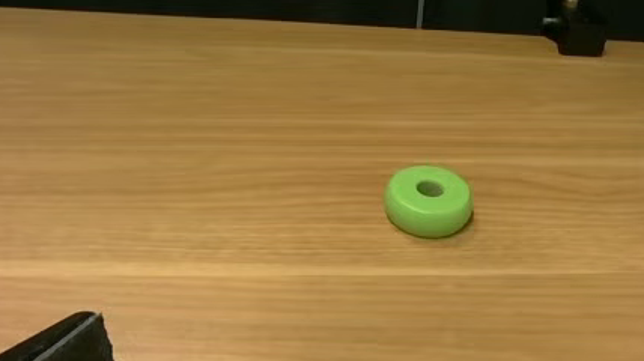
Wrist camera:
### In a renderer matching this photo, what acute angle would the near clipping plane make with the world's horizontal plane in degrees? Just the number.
54

